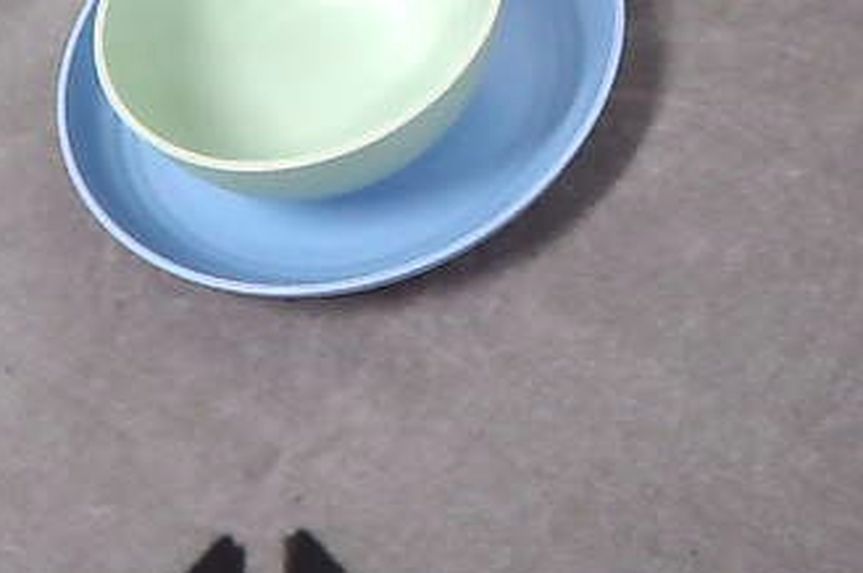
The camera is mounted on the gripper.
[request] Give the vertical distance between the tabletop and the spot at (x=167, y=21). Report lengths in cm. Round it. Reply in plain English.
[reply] It's 3 cm up.
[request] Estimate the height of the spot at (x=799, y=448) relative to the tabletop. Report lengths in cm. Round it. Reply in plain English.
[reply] Its height is 0 cm.
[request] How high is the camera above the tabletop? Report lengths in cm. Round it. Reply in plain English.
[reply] It's 33 cm up.
